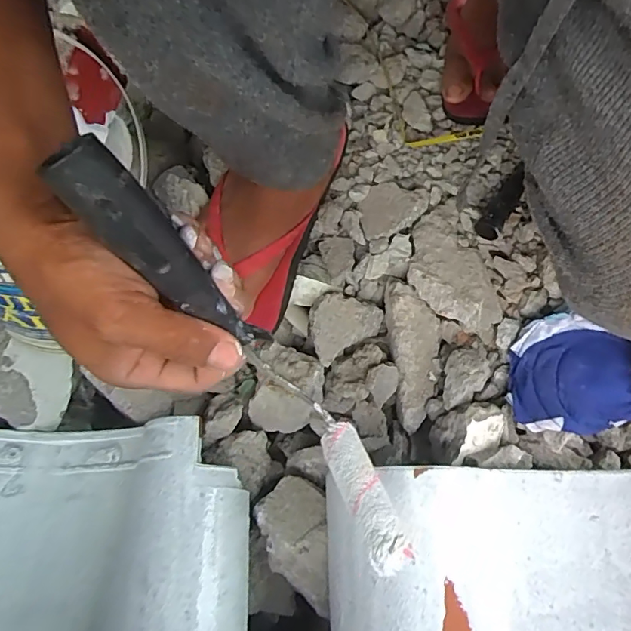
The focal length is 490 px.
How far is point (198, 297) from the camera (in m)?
0.258
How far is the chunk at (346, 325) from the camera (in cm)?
49.9
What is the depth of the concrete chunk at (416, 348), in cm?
47.6
